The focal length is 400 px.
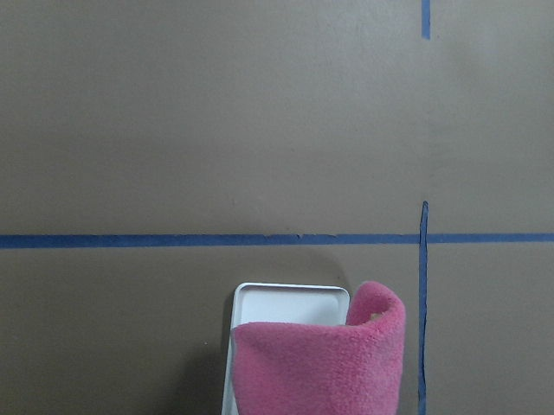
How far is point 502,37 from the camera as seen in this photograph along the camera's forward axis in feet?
1.456

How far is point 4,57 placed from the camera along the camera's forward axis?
0.290 m

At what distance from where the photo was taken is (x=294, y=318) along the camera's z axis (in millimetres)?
360

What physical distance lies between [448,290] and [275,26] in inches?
12.22

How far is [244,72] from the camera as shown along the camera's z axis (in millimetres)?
348

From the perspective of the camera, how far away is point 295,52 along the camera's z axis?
36.4 cm

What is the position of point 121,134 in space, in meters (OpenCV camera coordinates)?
(-0.122, -0.059, 0.315)

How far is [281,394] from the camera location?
240 mm

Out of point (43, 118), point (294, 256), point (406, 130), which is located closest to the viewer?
point (43, 118)

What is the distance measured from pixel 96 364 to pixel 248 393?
13.1 centimetres

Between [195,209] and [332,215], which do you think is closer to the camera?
[195,209]

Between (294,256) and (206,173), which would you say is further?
(294,256)

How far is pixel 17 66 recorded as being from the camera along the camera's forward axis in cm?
29.3

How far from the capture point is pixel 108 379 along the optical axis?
0.311 metres

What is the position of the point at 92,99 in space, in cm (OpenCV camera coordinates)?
(-14.2, -8.4, 30.9)

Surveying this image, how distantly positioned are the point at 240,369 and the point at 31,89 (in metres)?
0.252

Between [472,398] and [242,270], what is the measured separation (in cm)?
29.0

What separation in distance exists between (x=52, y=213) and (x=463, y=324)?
0.401 m

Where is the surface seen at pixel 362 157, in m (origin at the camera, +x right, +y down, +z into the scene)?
(0.081, -0.050, 0.385)

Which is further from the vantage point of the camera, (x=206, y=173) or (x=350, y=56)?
(x=350, y=56)

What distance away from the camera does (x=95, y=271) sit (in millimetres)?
308

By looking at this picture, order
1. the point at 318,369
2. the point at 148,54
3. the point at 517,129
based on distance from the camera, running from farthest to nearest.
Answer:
1. the point at 517,129
2. the point at 148,54
3. the point at 318,369

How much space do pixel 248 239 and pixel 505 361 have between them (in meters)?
0.324
